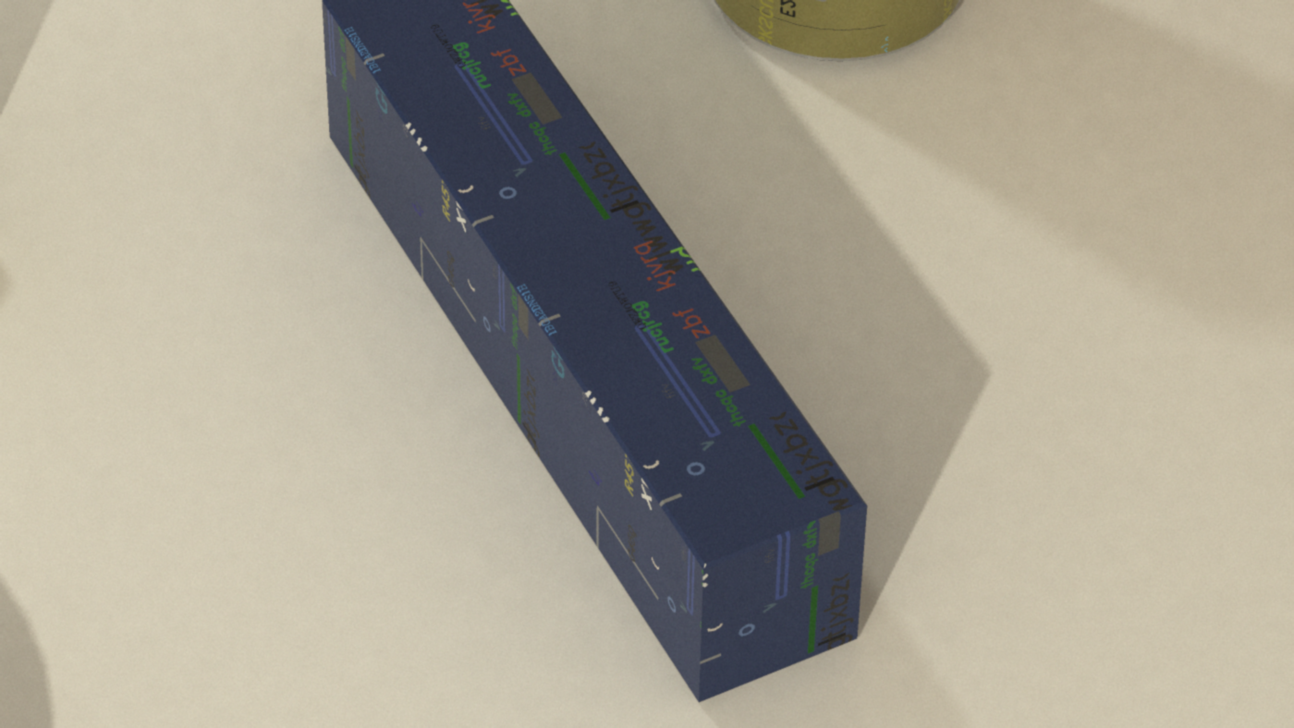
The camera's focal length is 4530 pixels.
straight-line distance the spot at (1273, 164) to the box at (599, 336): 8 inches
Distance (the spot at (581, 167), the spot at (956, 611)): 5 inches
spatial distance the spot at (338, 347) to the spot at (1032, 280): 7 inches
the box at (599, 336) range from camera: 39 inches
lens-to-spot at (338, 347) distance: 42 inches
